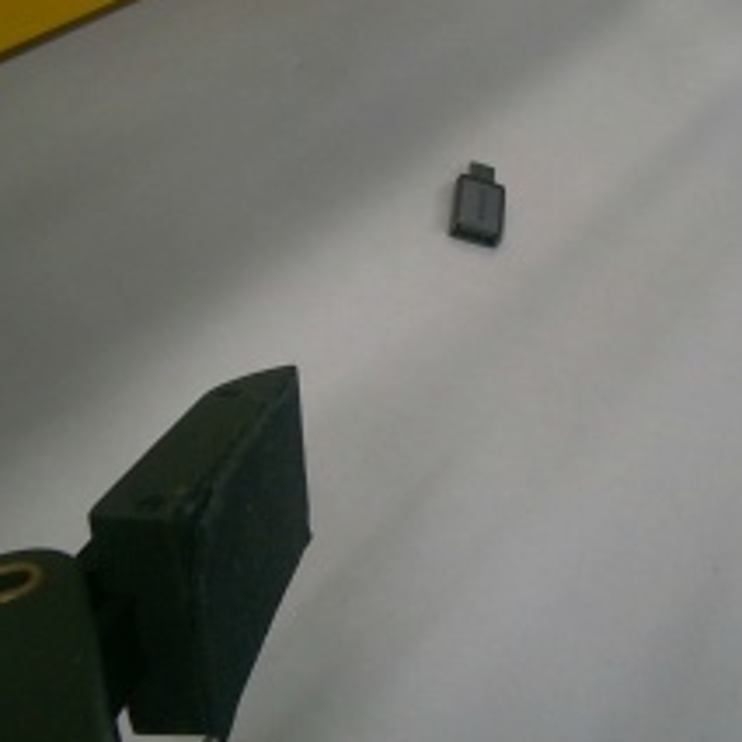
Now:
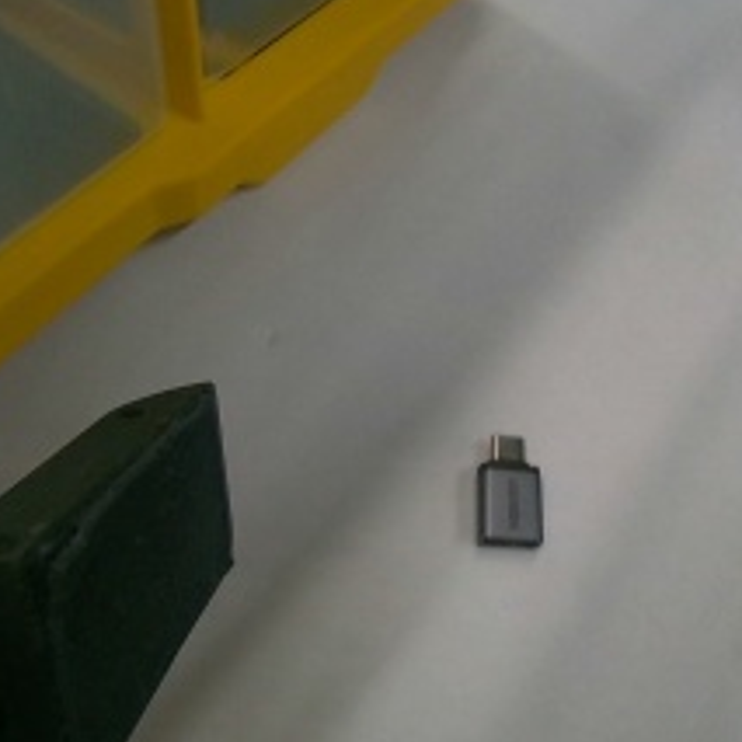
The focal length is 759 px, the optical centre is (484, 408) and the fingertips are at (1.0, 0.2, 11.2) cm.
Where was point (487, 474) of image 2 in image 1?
[464, 182]
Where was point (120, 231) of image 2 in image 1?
out of view
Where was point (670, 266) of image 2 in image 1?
[629, 88]
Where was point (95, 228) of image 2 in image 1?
out of view
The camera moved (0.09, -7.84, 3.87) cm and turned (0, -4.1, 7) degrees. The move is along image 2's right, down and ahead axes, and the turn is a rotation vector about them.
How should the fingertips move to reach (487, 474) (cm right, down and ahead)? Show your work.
In image 1: (464, 182)
Lens distortion: small
With the camera's turn undone = (464, 182) rotated by (0, 4.1, -7) degrees = (491, 183)
Shift in y = 183 − 474 = -291 px
Pixels from centre = 183 − 408 = -225 px
Depth = (focal length × move down − pixels from centre × move ahead) / shift = (759 × (-7.84) − (-225) × 3.87) / (-291) = (-5950.56 − (-870.75)) / (-291) = -5079.81 / (-291) = 17.5 cm
Right of the camera = (x − centre x) × depth / focal length = (487 − 484) × 17.5 / 759 = 0.1 cm
Down from the camera = (y − centre y) × depth / focal length = (474 − 408) × 17.5 / 759 = 1.5 cm
Offset = (right, down, depth) − fingertips = (0.1, 1.5, 17.5) − (1.0, 0.2, 11.2) = (-0.9, 1.3, 6.3) cm
Between the fingers? no
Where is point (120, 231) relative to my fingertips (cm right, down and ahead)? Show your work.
In image 1: out of view, so can't triangulate
Depth ≈ 16.5 cm
Right of the camera = (x − centre x) × depth / focal length = (120 − 484) × 16.5 / 759 = -7.9 cm
Down from the camera = (y − centre y) × depth / focal length = (231 − 408) × 16.5 / 759 = -3.8 cm
Offset = (right, down, depth) − fingertips = (-7.9, -3.8, 16.5) − (1.0, 0.2, 11.2) = (-8.9, -4.0, 5.3) cm
Between the fingers? no
